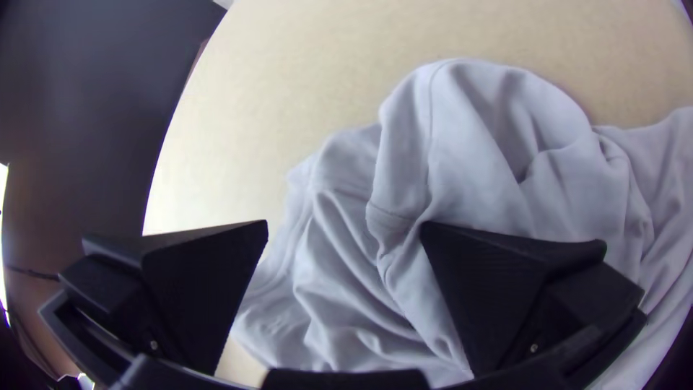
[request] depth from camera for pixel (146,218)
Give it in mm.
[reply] 383 mm
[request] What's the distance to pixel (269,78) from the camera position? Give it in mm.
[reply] 230 mm
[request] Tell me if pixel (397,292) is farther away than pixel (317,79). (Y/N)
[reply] N
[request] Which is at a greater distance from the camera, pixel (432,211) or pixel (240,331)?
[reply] pixel (240,331)
